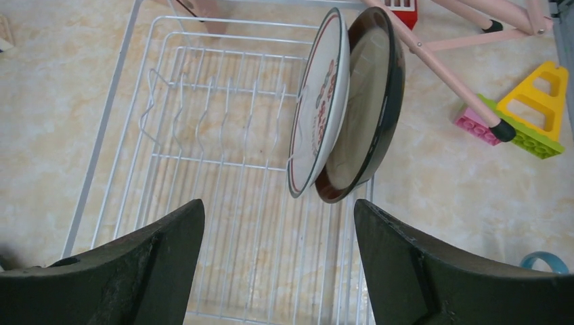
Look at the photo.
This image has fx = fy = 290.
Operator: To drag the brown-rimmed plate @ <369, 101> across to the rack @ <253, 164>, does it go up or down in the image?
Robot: down
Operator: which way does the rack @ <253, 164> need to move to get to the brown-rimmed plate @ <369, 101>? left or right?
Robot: right
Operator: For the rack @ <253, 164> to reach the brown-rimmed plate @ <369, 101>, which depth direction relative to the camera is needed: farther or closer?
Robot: closer
